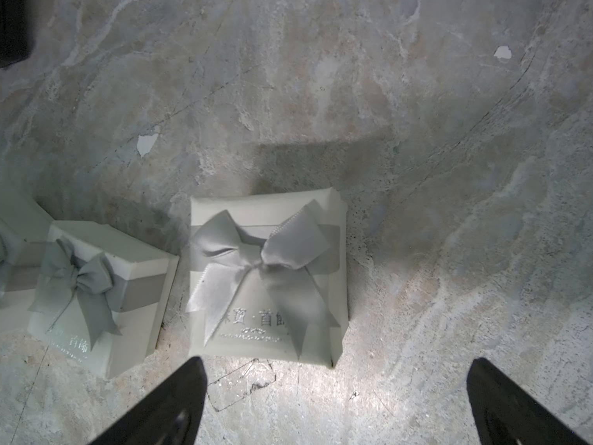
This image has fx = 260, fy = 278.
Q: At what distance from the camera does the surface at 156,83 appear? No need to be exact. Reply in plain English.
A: Somewhere near 225 millimetres.
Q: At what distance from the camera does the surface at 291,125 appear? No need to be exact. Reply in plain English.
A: Somewhere near 185 millimetres.
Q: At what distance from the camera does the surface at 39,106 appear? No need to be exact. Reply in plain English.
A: Somewhere near 267 millimetres.
